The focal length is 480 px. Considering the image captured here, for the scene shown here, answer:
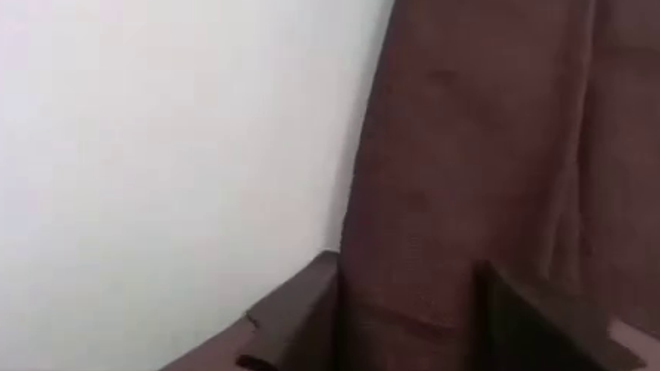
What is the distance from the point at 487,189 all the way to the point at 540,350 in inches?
1.68

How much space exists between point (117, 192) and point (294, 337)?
5.5 centimetres

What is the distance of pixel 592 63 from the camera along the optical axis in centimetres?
12.5

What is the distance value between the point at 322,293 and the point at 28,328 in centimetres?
5.8

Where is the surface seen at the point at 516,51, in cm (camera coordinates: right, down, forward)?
(4.8, -3.4, 12.0)

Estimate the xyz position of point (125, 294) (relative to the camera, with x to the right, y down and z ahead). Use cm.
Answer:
(-4.1, 2.2, 10.0)

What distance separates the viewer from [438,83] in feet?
0.380

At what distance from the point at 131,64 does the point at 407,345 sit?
0.278 feet

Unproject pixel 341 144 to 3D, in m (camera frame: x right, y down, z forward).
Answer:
(0.003, -0.010, 0.114)

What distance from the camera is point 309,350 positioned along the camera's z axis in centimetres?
7.9

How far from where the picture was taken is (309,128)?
0.114 metres

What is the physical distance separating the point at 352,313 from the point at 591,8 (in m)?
0.104

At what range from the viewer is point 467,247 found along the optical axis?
0.343 feet

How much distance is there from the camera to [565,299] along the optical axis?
0.079m

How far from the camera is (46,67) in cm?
10.6

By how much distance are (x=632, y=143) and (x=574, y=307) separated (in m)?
0.069

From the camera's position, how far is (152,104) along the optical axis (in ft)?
0.356

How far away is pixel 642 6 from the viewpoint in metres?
0.131
